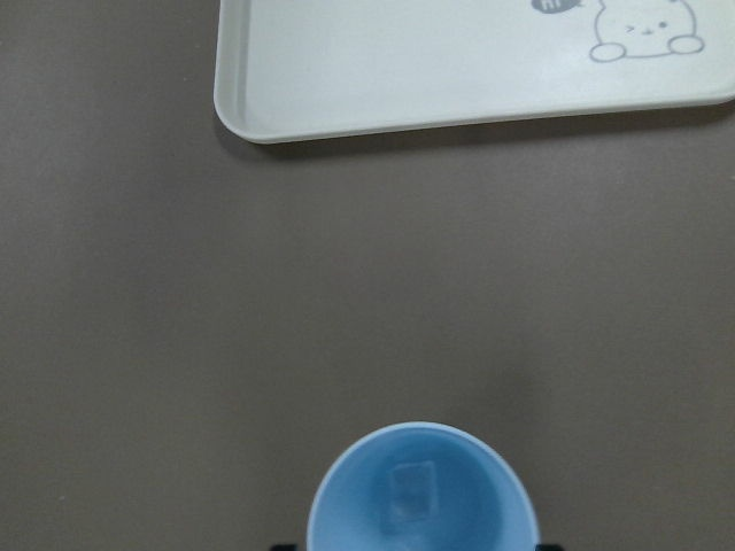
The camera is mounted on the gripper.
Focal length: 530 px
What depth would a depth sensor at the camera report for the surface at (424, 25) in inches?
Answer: 12.6
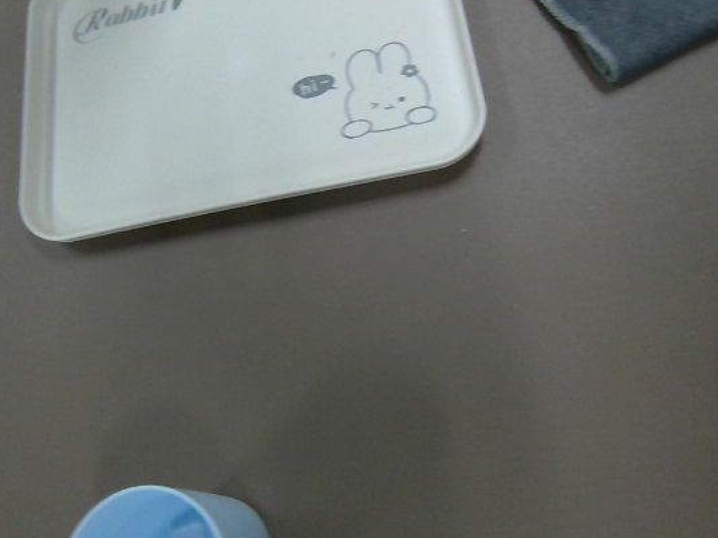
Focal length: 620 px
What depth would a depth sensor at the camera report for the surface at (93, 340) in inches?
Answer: 15.1
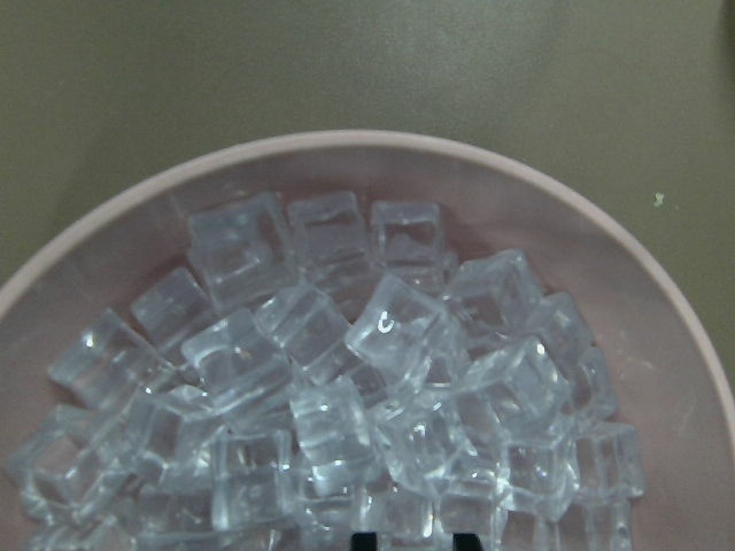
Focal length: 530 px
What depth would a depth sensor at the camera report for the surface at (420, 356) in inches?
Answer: 6.3
